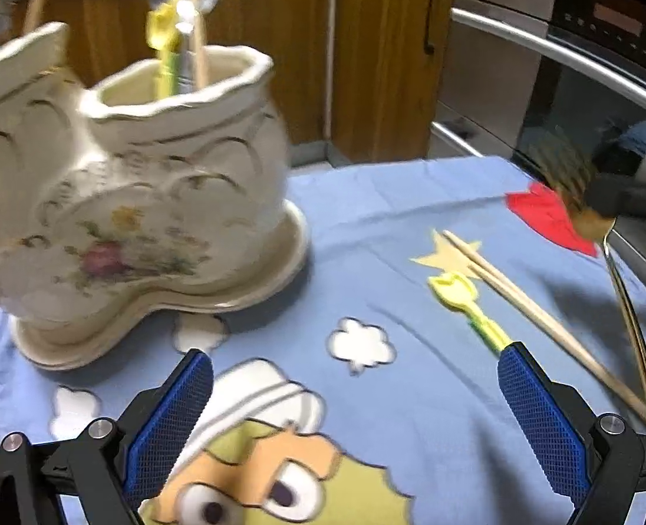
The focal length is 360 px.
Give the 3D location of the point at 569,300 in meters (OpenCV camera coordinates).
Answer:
(0.154, 0.025, 0.189)

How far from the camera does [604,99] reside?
310mm

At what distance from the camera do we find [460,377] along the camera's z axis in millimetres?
162

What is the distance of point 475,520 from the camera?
0.371ft

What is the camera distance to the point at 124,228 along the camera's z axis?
12.5cm

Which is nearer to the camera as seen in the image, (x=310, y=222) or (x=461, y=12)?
(x=310, y=222)

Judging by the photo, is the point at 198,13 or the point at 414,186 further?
the point at 414,186

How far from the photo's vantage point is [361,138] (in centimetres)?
93.8

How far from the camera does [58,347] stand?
0.144 metres

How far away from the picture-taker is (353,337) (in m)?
0.180

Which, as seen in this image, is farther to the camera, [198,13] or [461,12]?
[461,12]

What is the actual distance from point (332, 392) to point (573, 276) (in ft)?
0.577

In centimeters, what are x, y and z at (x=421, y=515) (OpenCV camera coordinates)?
(3.7, 10.4, 11.8)

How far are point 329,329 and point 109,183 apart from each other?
0.407 feet

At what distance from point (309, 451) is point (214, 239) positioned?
97 mm

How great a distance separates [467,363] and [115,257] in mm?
169

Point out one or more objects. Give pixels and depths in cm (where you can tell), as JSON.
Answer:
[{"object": "gold fork", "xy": [629, 309]}, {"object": "tabletop", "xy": [415, 191], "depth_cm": 25.3}]

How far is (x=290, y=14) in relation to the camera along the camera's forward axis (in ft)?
2.634
